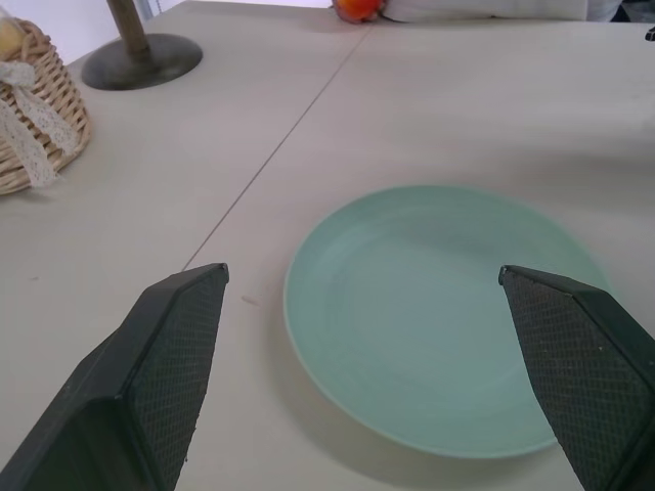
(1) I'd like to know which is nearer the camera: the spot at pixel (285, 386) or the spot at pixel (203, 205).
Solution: Between the spot at pixel (285, 386) and the spot at pixel (203, 205), the one that comes first in depth is the spot at pixel (285, 386).
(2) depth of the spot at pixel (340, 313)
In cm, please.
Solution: In this image, the depth of the spot at pixel (340, 313) is roughly 25.5 cm.
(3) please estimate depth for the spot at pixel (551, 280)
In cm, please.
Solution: The camera is separated from the spot at pixel (551, 280) by 8.5 cm.
